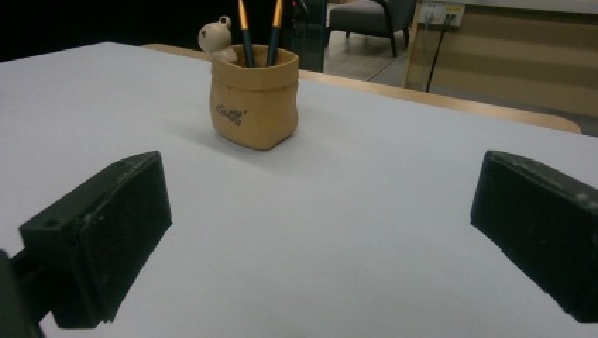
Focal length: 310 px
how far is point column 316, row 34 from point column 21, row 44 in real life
150.2 centimeters
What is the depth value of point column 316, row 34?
199.9 centimeters
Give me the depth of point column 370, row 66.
292.6 centimeters
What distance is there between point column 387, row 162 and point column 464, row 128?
11.9 centimeters
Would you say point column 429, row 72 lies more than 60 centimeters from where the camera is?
Yes
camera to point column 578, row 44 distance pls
113.2 centimeters
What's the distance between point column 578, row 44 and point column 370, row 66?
190.0 centimeters
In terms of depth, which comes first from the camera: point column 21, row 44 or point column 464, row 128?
Point column 464, row 128
